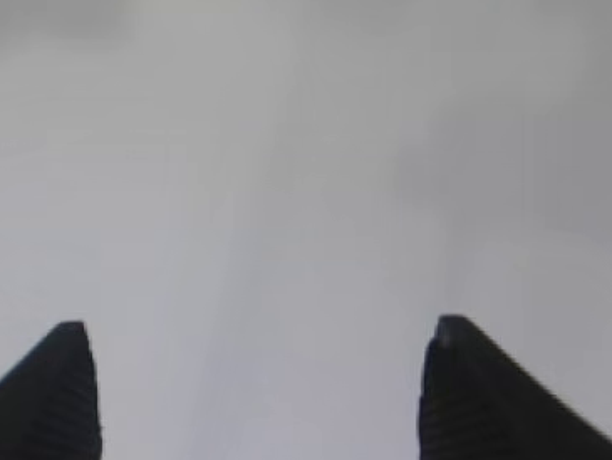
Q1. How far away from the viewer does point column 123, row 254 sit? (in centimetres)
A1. Around 32.9 centimetres.

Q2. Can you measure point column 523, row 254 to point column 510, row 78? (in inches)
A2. Around 3.4 inches.

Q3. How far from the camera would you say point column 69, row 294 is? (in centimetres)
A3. Around 32.2 centimetres.

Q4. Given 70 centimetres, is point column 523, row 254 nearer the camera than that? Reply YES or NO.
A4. YES.

